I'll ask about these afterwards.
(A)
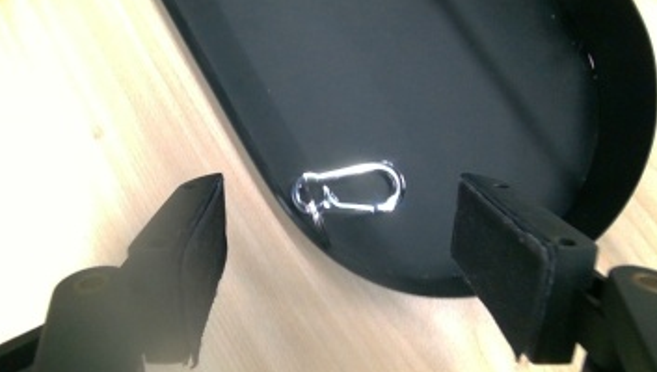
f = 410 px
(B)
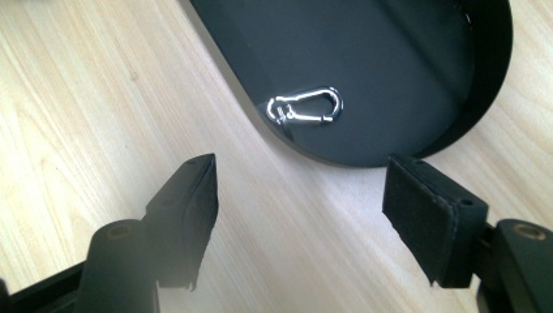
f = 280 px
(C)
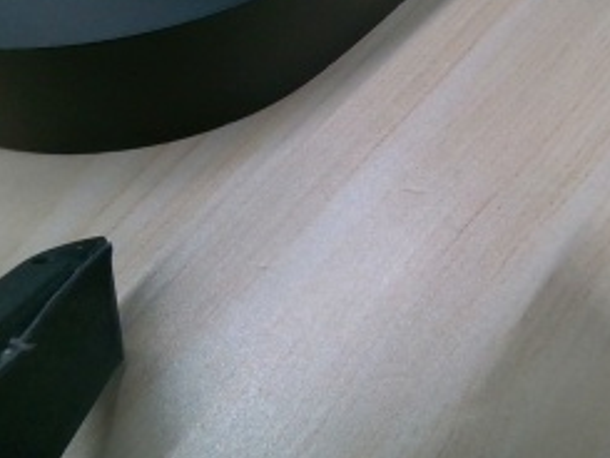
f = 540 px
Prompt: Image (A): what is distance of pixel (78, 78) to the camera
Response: 178 millimeters

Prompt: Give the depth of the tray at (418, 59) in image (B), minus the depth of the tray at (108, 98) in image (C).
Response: 75 millimeters

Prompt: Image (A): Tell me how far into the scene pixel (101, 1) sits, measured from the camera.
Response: 180 millimeters

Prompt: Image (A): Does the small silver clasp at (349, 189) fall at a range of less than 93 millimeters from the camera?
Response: no

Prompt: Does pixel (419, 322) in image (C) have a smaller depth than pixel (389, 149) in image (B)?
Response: yes

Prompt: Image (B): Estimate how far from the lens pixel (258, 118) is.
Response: 186 millimeters

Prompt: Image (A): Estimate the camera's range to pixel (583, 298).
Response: 71 millimeters

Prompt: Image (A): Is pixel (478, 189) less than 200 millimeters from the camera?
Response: yes

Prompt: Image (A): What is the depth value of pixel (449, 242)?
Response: 182 millimeters

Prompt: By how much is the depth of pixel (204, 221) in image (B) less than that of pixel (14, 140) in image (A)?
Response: 89 millimeters

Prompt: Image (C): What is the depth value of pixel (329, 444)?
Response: 95 millimeters

